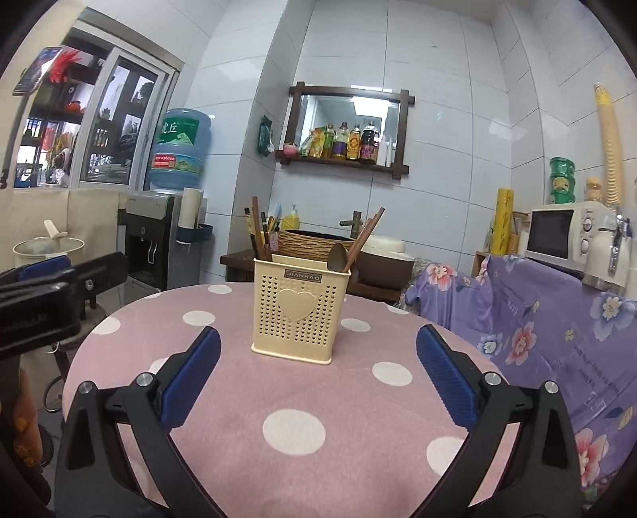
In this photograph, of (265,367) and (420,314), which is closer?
(265,367)

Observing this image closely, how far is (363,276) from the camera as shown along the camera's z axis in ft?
3.120

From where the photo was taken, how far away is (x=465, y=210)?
4.015 ft

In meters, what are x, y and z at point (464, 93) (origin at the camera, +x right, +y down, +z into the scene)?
(0.944, -1.059, 1.097)

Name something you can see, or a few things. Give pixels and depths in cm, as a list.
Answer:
- spoon [337, 257]: 38.1 cm
- cream utensil holder [301, 309]: 35.6 cm
- pink polka-dot table [295, 434]: 21.5 cm

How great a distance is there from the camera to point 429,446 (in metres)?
0.197

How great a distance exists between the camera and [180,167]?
916mm

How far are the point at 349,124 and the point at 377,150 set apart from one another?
261 mm

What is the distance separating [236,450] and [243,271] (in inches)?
37.00

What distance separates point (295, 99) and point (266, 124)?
0.357 meters

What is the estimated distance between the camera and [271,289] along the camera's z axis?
0.354 metres

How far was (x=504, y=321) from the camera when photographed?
758 millimetres

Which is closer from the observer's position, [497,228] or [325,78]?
[497,228]

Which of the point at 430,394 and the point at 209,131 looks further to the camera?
the point at 209,131

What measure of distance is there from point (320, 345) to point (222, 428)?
0.203 m

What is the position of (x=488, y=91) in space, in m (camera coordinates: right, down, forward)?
(1.139, -1.117, 1.046)

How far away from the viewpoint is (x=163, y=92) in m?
0.907

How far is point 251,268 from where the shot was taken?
104.1 cm
